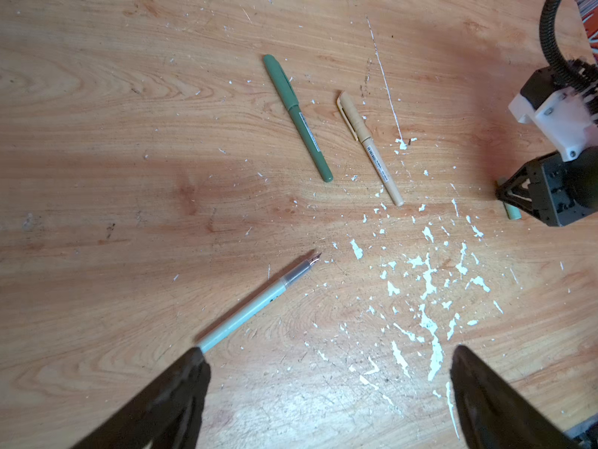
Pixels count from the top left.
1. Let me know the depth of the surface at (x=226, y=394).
0.214 m
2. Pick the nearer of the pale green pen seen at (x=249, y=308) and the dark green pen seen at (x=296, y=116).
the pale green pen
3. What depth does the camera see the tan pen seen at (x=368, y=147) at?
0.277 m
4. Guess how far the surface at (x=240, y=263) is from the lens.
0.233 m
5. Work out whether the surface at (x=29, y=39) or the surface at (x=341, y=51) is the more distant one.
the surface at (x=341, y=51)
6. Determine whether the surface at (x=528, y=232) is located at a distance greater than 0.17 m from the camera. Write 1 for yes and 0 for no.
1
